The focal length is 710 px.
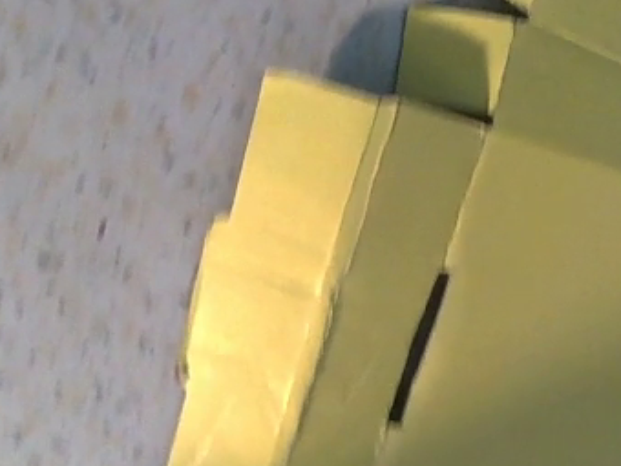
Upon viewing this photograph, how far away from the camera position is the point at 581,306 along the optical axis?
0.22 metres

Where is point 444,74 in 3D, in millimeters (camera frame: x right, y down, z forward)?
(36, -42, 191)

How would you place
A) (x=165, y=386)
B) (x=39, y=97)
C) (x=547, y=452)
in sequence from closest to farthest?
(x=39, y=97)
(x=165, y=386)
(x=547, y=452)

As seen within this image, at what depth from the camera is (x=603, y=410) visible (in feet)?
0.77

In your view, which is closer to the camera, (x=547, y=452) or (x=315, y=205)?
(x=315, y=205)

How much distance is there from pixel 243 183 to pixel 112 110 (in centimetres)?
3.5

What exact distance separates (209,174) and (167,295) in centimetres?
3.4

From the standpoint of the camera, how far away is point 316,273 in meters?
0.18

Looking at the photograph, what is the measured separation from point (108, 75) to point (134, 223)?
1.41 inches

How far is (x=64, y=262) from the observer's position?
0.589 feet

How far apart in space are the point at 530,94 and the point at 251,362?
0.10 m

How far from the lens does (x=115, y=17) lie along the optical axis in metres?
0.17

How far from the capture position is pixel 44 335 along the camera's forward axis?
182mm

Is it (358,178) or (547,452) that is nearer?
(358,178)

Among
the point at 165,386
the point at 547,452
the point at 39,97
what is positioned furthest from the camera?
the point at 547,452

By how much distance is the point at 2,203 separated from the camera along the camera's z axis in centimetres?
17.2

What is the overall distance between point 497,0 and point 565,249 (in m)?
0.07

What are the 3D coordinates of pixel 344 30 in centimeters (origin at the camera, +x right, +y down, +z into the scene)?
(0.9, -5.2, 18.9)

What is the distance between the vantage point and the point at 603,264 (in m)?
0.21

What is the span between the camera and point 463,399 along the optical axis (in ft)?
0.69

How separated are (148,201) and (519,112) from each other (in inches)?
3.92

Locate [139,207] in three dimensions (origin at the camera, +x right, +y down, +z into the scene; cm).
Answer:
(-4.2, -0.6, 18.2)
